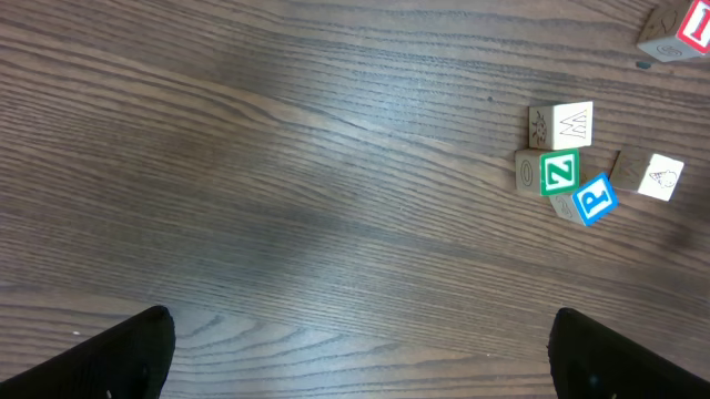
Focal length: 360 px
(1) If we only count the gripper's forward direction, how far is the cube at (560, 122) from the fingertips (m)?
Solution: approximately 0.171 meters
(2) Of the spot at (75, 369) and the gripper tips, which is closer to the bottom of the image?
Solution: the spot at (75, 369)
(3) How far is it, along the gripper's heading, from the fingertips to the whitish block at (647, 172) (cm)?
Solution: approximately 17.4 centimeters
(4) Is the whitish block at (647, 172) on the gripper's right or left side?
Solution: right
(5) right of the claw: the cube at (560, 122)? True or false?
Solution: true
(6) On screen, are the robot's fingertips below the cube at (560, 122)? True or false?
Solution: true
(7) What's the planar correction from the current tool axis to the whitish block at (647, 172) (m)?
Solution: right by 0.214 meters, down by 0.024 meters
